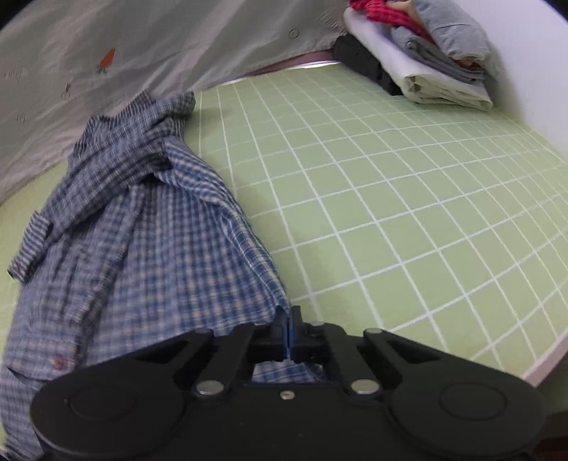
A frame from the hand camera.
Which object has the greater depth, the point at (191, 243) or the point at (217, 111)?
point at (217, 111)
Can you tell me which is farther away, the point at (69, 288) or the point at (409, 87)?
point at (409, 87)
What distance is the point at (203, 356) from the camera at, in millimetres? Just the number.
77
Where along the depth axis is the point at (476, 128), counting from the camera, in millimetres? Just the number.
326
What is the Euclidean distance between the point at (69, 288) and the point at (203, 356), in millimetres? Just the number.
236
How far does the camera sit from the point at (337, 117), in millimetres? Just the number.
361
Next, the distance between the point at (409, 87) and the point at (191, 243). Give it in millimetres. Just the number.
408
